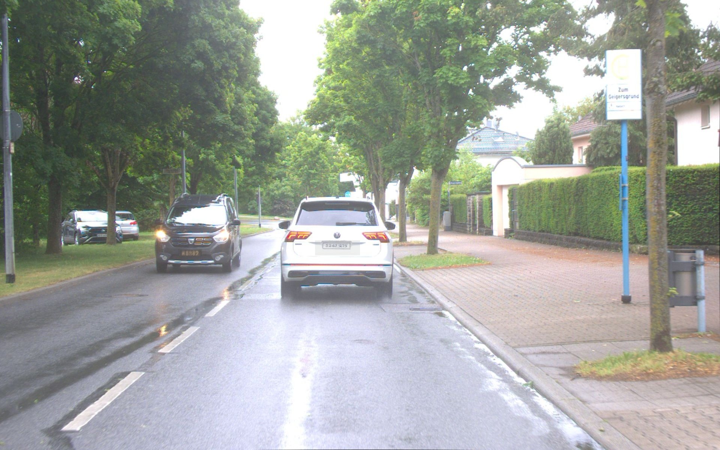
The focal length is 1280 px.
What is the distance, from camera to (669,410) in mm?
9204

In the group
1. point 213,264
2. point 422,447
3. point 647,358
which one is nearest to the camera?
point 422,447

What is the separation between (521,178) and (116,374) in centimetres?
4672

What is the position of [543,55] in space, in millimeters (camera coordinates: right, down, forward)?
(5307, -4666, 36575)

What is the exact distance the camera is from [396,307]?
1866 centimetres

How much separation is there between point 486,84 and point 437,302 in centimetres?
1496

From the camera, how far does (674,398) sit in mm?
9746

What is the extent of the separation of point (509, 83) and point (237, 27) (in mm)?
7580

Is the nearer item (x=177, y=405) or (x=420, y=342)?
(x=177, y=405)

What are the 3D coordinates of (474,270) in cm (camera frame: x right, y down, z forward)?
(244, 104, 2684)

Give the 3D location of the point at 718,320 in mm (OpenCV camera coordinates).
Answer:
(3773, 1036, 13433)

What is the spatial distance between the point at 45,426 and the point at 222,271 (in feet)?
65.3

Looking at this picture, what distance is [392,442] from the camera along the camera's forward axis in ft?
26.7

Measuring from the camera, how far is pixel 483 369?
1174 cm

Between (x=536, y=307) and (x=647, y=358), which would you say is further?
(x=536, y=307)

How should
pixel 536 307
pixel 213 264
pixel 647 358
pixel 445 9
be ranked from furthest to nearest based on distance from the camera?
pixel 445 9 > pixel 213 264 > pixel 536 307 > pixel 647 358

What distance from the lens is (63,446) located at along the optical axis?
771 centimetres

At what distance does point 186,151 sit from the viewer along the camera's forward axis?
5291cm

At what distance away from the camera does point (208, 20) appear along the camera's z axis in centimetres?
3418

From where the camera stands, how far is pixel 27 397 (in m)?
9.76

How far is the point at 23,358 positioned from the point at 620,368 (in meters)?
5.66

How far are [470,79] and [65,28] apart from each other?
10.5m

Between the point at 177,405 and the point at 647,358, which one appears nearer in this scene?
the point at 177,405
